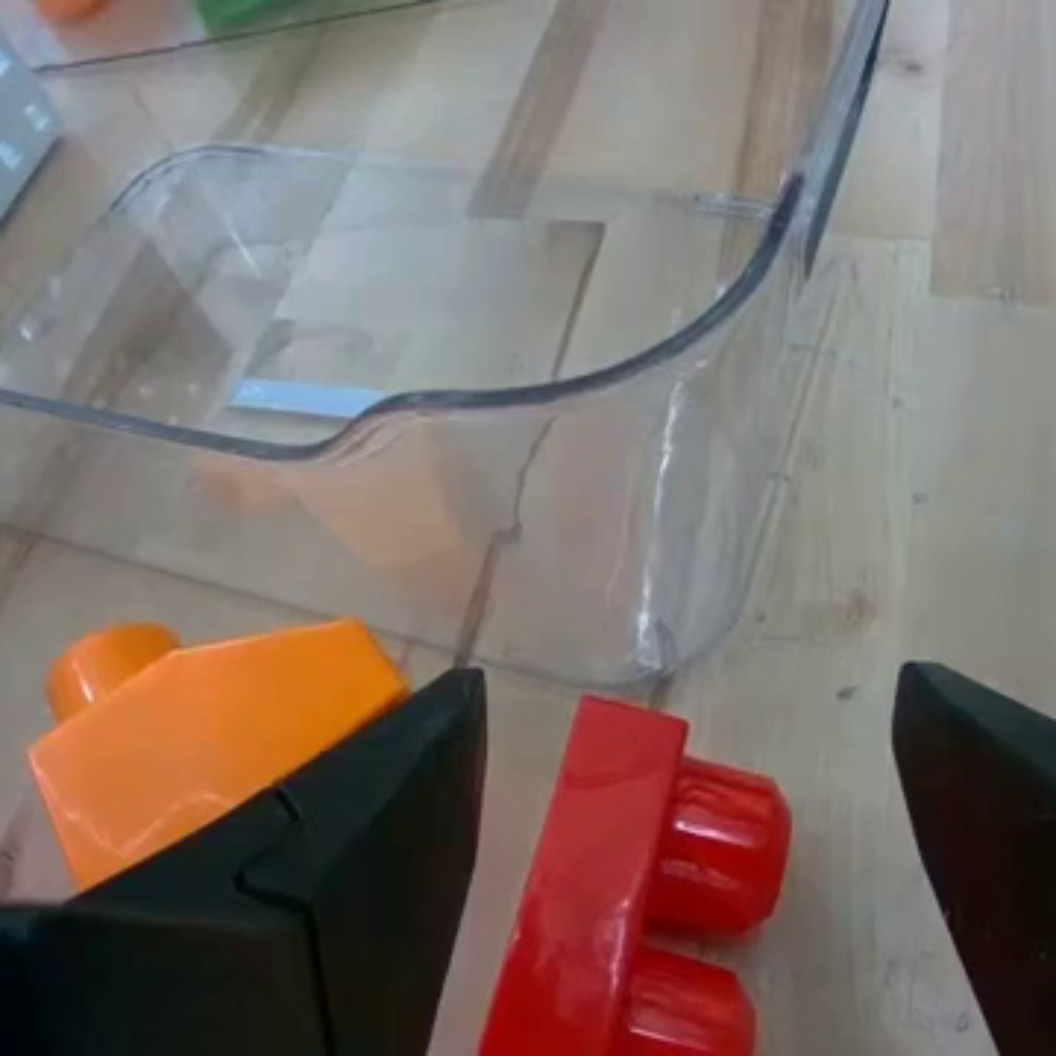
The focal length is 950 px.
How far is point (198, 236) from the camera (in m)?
0.290
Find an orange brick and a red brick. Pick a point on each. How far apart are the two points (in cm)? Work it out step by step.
Orange brick: at (215, 731), depth ≈ 16.8 cm
Red brick: at (646, 887), depth ≈ 14.4 cm
Offset in the image plane ≈ 7.8 cm
Depth offset = 16.8 - 14.4 = 2.4 cm
Total distance = √(offset in the image plane² + depth offset²) = √(7.8² + 2.4²) = 8.2 cm
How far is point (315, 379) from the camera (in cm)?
25.2
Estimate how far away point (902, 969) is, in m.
0.160
